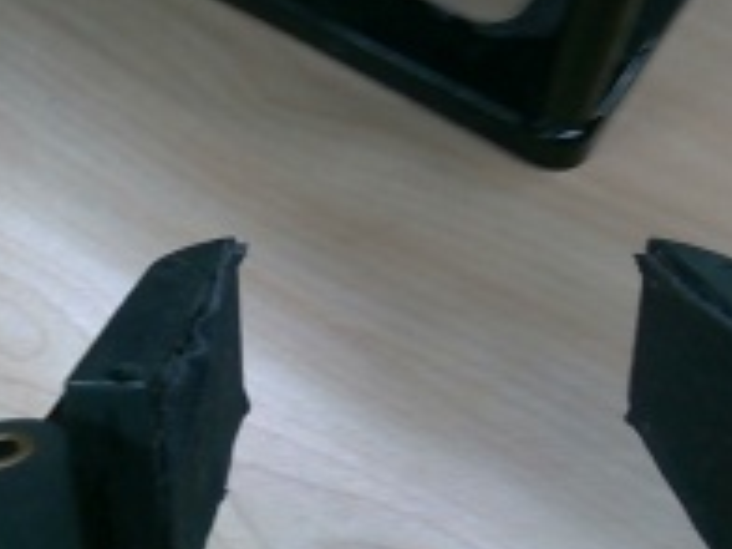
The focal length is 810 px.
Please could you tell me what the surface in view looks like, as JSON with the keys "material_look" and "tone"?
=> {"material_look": "wood", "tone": "light"}
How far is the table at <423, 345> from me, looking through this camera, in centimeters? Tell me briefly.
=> Approximately 19.6 centimetres.
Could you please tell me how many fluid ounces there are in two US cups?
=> There are 16 US fluid ounces in two US cups.
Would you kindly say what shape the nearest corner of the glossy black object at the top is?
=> A rounded corner
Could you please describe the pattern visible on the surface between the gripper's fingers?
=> It has a fine, streaky wood grain pattern.
